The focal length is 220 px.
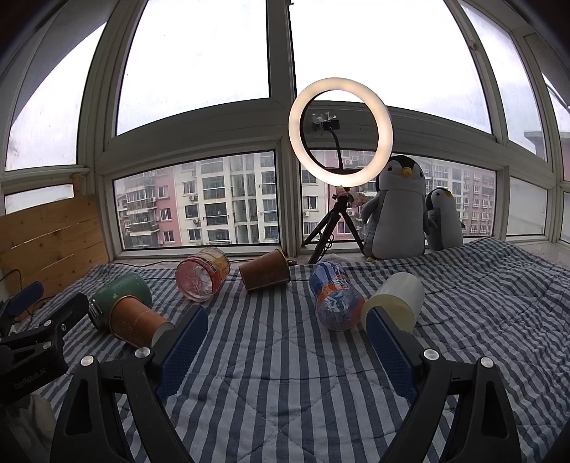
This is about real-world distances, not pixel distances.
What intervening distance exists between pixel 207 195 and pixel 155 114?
351 mm

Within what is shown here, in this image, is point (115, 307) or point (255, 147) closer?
point (115, 307)

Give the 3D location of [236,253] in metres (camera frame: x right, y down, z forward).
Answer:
(-0.146, 0.018, 0.644)

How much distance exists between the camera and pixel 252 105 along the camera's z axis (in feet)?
1.664

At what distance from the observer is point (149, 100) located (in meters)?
0.514

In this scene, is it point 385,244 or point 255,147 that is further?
point 255,147

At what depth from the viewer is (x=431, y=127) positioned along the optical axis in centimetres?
49.5

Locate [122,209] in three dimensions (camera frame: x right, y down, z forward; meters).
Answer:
(-0.622, -0.144, 0.662)

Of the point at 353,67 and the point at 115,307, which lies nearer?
the point at 115,307

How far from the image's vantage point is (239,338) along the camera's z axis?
0.281 metres

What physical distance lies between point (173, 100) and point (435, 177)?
0.903 metres

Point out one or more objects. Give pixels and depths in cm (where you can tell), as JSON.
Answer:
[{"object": "tripod", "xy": [340, 135]}, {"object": "white cup", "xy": [395, 301], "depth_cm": 22.7}]

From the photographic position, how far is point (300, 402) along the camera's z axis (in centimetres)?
17.7

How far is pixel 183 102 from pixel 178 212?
14.48 inches

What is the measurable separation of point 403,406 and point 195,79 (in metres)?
0.866

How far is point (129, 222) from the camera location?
67.8 cm

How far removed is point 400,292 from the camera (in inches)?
9.36

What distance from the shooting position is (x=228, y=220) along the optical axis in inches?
26.42
